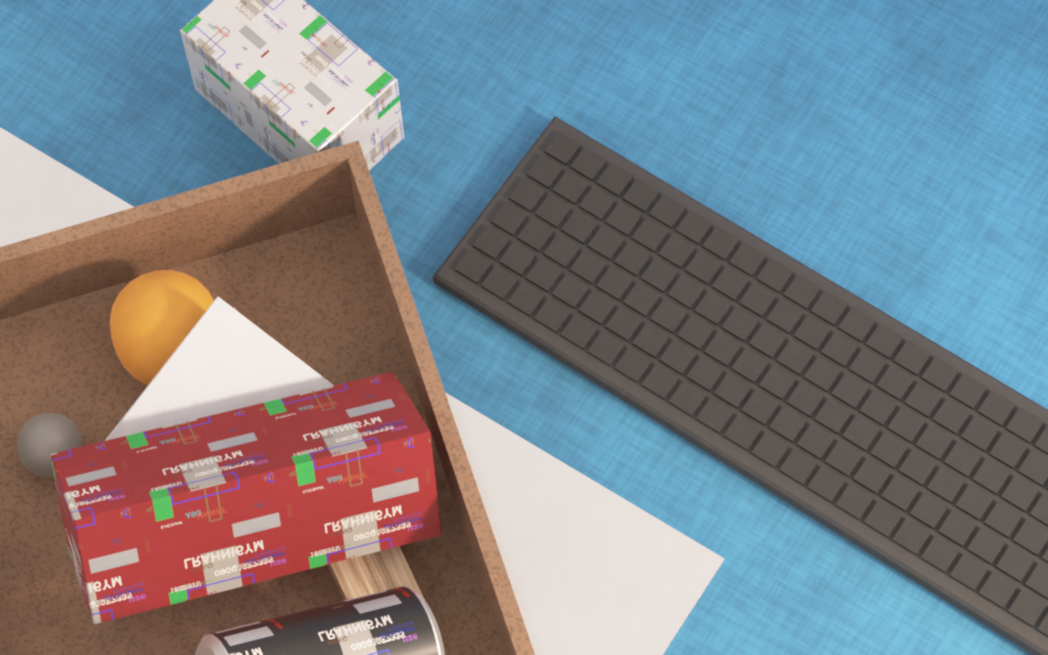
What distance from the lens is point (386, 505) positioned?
155.5cm

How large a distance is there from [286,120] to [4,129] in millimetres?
201

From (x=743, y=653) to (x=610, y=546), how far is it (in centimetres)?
9.8

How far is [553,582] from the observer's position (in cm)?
161.0

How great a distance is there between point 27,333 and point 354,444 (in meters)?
0.253

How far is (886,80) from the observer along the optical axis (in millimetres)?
1739

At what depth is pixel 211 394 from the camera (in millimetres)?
1595

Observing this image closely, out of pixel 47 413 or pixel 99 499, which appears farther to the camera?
pixel 47 413

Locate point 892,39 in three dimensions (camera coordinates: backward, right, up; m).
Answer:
(-1.751, 0.229, 0.179)

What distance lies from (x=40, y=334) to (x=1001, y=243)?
1.897ft

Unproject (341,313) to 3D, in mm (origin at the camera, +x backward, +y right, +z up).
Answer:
(-1676, -109, 9)

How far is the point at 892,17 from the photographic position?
175.7 centimetres

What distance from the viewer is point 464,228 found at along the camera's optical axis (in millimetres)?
1703

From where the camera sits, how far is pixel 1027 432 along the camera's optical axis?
5.336ft

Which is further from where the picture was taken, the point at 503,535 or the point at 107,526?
the point at 503,535

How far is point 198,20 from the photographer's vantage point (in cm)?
167.7
